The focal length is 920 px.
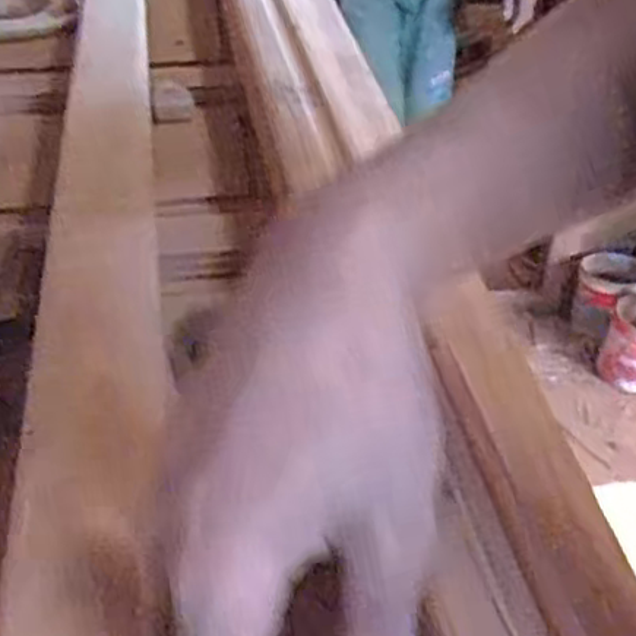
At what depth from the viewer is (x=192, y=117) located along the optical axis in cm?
79.4

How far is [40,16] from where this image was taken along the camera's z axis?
1.029 metres

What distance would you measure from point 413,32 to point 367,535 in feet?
7.896

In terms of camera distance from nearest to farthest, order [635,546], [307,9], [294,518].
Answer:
[294,518]
[307,9]
[635,546]

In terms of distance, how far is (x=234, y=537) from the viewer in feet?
0.686

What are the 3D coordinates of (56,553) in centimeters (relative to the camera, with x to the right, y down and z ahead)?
(-9.4, 8.5, 32.6)

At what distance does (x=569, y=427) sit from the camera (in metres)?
2.214

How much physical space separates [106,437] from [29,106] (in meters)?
0.544

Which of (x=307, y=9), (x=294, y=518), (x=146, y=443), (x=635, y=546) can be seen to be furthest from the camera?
(x=635, y=546)

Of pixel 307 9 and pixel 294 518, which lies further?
pixel 307 9

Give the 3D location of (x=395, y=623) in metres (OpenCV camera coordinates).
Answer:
(0.019, 0.076, 0.226)

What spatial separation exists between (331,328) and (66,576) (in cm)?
16.0

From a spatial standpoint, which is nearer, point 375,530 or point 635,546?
point 375,530

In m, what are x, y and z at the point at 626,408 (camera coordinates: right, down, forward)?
(0.753, 0.223, 2.247)

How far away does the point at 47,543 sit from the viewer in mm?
329

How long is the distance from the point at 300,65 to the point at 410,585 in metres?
0.634

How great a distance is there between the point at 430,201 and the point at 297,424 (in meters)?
0.073

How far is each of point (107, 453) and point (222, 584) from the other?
0.556ft

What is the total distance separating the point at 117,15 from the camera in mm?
1017

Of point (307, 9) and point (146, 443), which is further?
point (307, 9)

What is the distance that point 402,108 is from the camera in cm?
255.2

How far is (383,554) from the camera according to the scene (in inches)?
8.75

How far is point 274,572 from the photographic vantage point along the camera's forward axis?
211 mm
